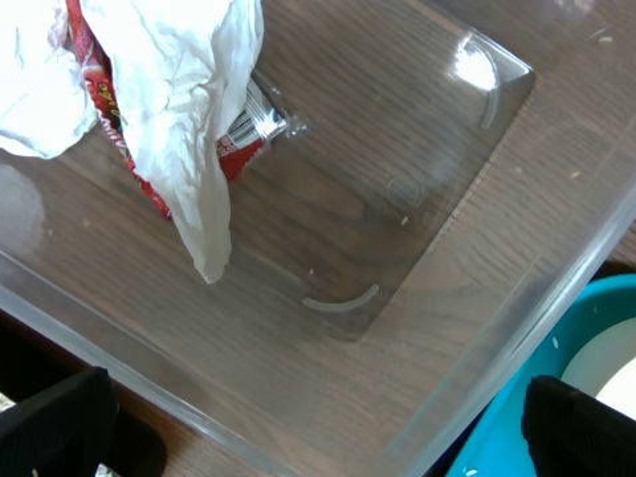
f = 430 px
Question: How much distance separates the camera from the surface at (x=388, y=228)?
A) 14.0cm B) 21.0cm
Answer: B)

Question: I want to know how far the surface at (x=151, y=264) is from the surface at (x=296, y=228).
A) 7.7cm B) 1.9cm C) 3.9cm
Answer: A)

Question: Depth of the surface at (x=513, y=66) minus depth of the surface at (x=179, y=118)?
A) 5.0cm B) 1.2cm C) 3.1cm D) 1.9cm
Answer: C)

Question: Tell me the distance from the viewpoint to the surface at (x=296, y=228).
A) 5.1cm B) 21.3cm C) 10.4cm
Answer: B)

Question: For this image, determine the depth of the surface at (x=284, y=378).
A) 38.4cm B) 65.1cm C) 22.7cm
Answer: C)

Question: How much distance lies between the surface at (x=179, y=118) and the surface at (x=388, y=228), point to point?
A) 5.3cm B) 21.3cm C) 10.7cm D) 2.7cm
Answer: C)

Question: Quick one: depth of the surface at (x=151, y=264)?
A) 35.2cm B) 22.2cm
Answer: B)

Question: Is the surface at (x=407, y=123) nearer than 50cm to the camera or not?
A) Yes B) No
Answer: A)

